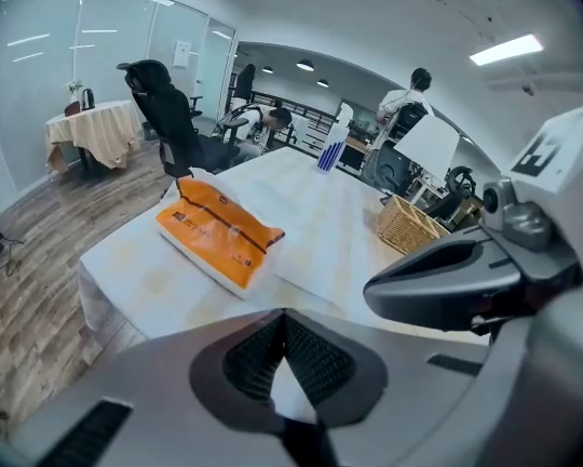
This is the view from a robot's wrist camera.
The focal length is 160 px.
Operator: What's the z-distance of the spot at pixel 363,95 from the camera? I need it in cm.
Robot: 310.8
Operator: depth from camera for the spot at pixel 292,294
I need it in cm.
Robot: 19.9
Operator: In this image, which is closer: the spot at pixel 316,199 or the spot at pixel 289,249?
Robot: spot at pixel 289,249
